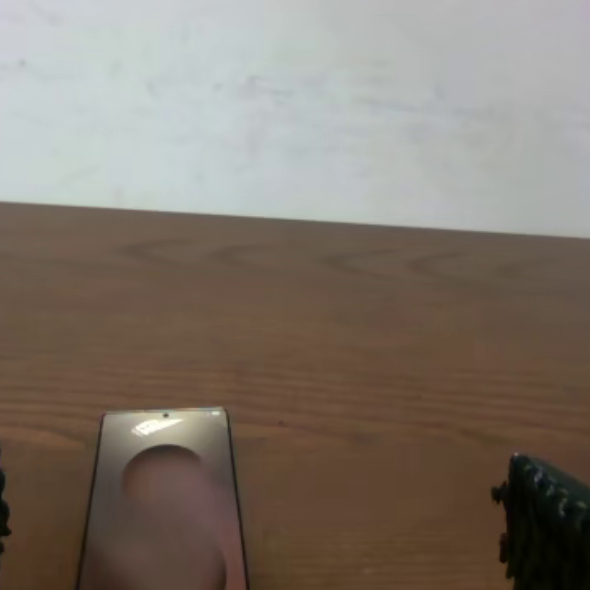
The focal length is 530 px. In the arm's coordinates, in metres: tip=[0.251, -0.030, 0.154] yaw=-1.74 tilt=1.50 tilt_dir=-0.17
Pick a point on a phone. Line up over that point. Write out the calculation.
Phone: pixel (163, 543)
Where the gripper would land: below the image
Error right in the image ≈ -0.031 m
Error up in the image ≈ 0.097 m
Image right, in the arm's axes = (cos(yaw), sin(yaw)) = (cos(-1.74), sin(-1.74)) = (-0.168, -0.986)
Image up, in the arm's axes = (-sin(yaw), cos(yaw)) = (0.986, -0.168)
Move = error right * image right + error up * image up = -0.031 * (-0.168, -0.986) + 0.097 * (0.986, -0.168) = (0.101, 0.014) m
Goal = tip + move = (0.251, -0.030) + (0.101, 0.014) = (0.352, -0.016) m
Length of the move = sqrt(0.101^2 + 0.014^2) = 0.102 m
Lined up before moving (within 0.02 m)? 0.102 >= 0.02, so no
